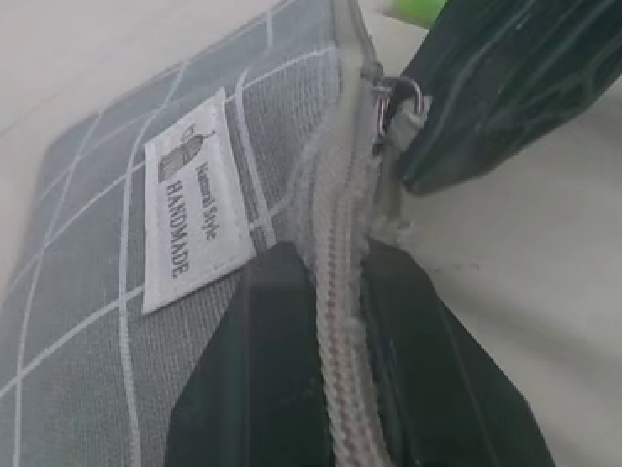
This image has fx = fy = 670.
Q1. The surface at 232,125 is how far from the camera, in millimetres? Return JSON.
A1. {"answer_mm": 136}

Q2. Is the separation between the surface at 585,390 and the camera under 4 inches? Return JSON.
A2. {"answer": false}

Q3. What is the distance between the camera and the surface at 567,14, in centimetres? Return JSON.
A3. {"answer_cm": 12.8}

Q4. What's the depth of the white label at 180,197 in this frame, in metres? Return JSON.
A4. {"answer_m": 0.134}

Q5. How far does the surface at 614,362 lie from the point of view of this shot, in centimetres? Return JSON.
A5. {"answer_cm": 17.0}

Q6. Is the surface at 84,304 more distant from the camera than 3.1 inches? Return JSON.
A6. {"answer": true}

